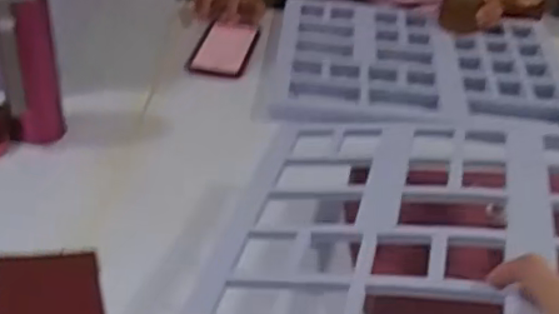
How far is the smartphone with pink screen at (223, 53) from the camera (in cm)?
112.1
